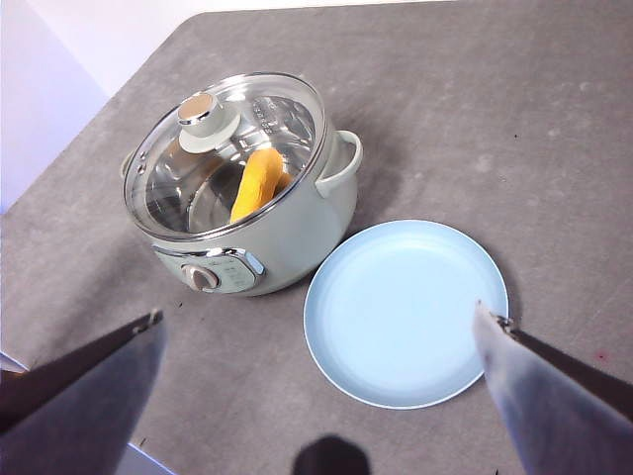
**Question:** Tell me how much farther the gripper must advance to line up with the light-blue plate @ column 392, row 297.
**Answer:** 11.6 in

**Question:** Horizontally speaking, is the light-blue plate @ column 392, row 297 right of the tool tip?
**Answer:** yes

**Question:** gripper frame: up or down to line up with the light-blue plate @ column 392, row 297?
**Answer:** down

